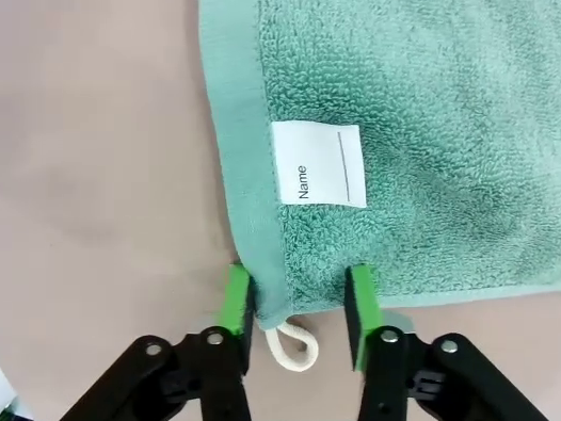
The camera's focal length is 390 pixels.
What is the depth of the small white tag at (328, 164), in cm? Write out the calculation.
True size ≈ 2.9 cm
Endpoints: (275, 164), (363, 164)
Size in the image = 363 − 275 = 88 px
Depth = focal length × true size ÷ size in the image = 390 × 2.9 ÷ 88 = 12.9 cm
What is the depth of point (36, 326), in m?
0.168
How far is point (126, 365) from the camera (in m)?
0.085
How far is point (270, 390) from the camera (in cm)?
18.3
